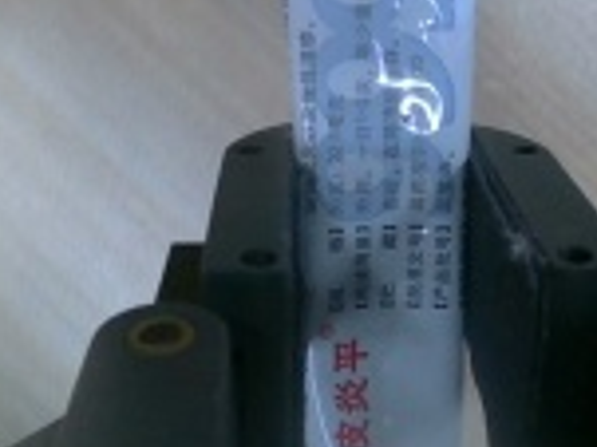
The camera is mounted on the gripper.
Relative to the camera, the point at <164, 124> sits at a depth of fourteen centimetres.
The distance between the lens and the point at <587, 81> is thirteen centimetres.
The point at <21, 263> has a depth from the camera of fifteen centimetres.
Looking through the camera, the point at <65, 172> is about fifteen centimetres away.
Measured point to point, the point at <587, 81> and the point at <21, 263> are ten centimetres apart.
